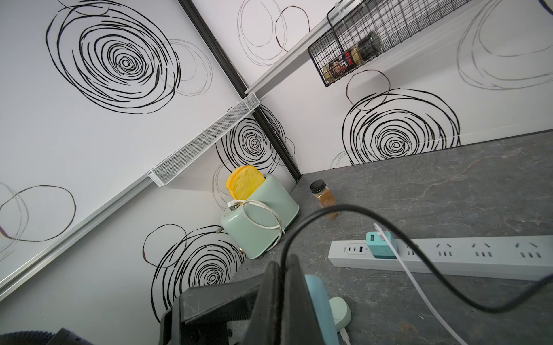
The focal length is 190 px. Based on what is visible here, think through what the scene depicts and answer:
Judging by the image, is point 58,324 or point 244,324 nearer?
point 244,324

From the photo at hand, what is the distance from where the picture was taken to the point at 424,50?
460 millimetres

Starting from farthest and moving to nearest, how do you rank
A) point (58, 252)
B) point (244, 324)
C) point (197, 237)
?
point (197, 237) > point (58, 252) > point (244, 324)

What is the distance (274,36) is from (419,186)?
1.965ft

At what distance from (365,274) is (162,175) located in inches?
22.82

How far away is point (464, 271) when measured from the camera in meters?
0.303

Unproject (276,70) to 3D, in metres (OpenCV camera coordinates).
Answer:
(0.008, -0.320, 0.649)

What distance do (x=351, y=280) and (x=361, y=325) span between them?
84 millimetres

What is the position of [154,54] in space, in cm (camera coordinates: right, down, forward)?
(-38.7, -35.7, 62.8)

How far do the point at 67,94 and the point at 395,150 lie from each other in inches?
35.87

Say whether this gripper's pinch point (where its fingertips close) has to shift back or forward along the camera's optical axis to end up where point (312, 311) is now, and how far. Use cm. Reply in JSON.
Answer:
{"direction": "back", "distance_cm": 2.6}

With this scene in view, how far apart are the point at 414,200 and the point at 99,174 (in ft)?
2.637

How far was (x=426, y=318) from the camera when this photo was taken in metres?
0.306

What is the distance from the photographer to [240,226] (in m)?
0.598

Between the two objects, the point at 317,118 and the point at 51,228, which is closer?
the point at 51,228

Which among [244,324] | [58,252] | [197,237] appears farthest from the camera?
[197,237]

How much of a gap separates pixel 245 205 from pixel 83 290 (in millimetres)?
435

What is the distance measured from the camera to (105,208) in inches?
19.60

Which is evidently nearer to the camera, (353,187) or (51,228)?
(51,228)

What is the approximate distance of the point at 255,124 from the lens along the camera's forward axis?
0.862 m

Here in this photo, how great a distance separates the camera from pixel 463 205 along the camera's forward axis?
404 millimetres

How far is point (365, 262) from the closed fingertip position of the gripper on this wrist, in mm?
386

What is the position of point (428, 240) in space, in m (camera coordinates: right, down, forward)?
(0.283, 0.116, 0.354)

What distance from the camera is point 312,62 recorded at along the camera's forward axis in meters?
0.628

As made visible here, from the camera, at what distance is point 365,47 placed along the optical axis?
494 mm

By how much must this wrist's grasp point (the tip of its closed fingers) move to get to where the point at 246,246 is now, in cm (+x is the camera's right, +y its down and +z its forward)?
(-8.5, 16.9, 51.5)

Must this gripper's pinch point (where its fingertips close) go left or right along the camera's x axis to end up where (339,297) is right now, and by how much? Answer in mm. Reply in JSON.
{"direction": "right", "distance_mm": 134}
